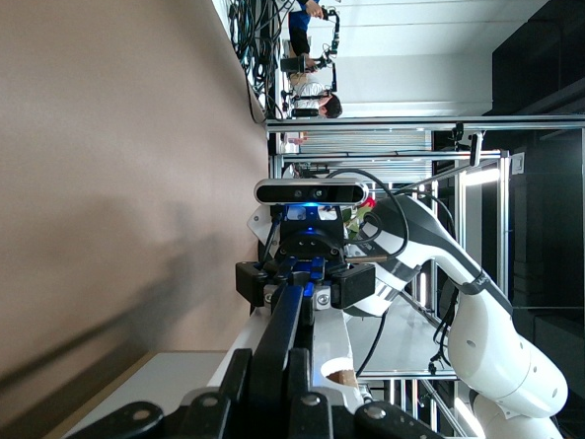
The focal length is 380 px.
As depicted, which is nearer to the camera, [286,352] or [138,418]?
[138,418]

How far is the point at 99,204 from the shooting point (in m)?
0.311

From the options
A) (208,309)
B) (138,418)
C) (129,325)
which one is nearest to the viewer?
(138,418)

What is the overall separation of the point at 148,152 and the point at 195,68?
0.223m

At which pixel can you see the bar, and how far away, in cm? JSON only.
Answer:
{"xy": [287, 316], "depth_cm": 17.7}

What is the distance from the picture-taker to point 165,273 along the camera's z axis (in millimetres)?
450

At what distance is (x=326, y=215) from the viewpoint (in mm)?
371

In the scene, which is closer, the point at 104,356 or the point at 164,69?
the point at 104,356

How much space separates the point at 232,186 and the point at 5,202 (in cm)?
61.0

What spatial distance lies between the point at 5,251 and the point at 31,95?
3.86 inches

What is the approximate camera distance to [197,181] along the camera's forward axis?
57.6 cm

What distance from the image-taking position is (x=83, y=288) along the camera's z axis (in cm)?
28.9

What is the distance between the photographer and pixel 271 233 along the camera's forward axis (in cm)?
36.1

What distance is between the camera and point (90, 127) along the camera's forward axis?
300 mm

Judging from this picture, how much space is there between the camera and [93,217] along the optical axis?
11.94 inches

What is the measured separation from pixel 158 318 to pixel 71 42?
0.284 meters

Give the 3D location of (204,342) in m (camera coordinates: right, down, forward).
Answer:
(-0.139, 0.196, 0.602)

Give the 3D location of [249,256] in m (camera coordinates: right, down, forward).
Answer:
(-0.115, 0.099, 1.010)
